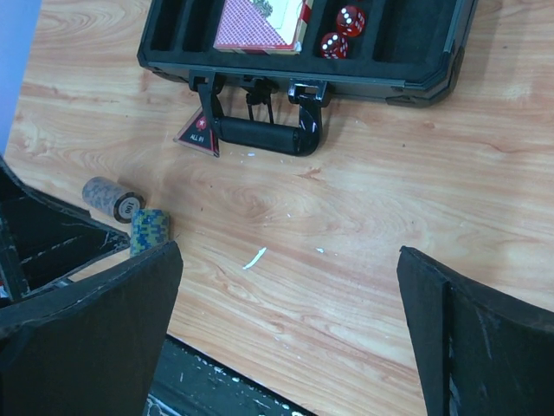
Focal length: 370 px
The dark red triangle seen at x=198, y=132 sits 41.9 centimeters from the camera.
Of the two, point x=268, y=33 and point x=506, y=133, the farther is point x=268, y=33.
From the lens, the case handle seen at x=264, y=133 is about 35.2 centimeters away.
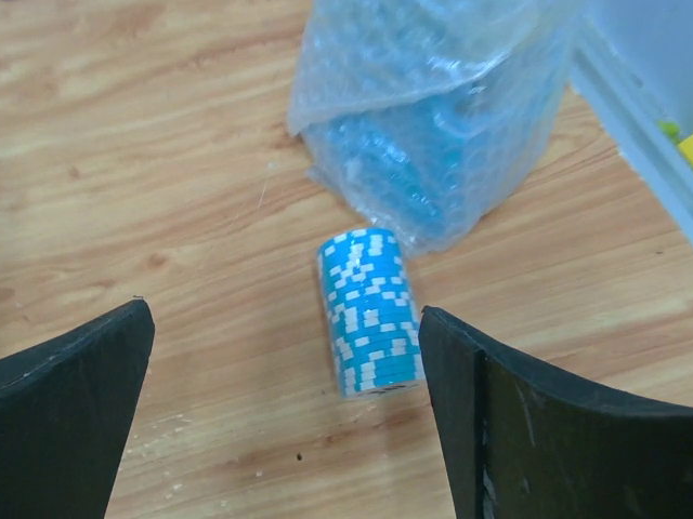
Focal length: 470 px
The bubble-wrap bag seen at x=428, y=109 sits 18.2 centimeters from the camera.
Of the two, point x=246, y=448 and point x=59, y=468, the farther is point x=246, y=448.
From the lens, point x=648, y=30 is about 33.0 centimeters away.
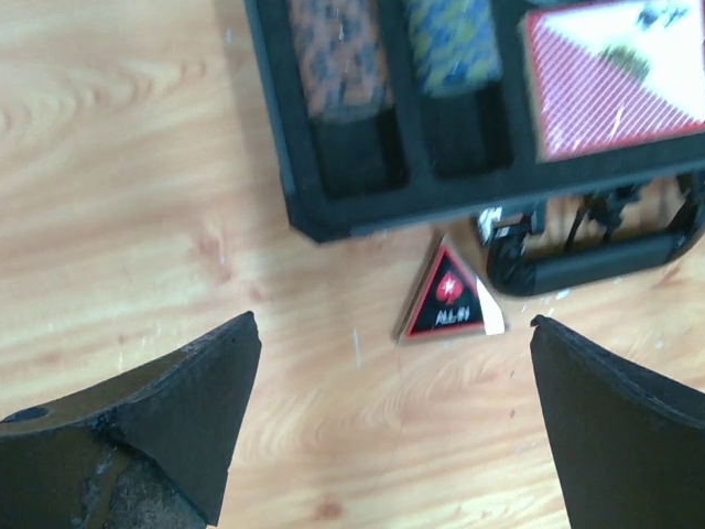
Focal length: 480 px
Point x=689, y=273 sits 29.0 centimeters from the camera.
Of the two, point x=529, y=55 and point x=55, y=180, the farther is point x=55, y=180.
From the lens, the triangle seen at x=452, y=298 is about 27.6 centimeters away.
